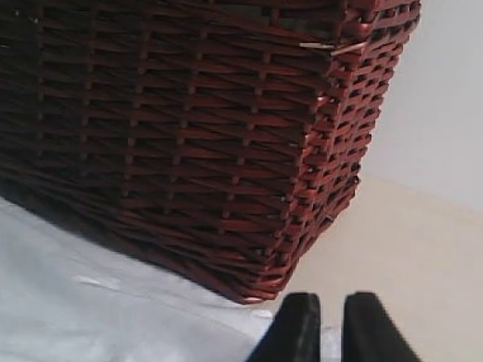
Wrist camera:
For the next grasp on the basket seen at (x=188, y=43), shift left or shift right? left
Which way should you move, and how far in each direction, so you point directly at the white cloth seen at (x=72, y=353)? left by 14.8 cm, then down by 16.3 cm
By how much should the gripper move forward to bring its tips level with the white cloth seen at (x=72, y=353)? 20.9 cm
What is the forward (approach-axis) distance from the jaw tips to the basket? 29.6 cm
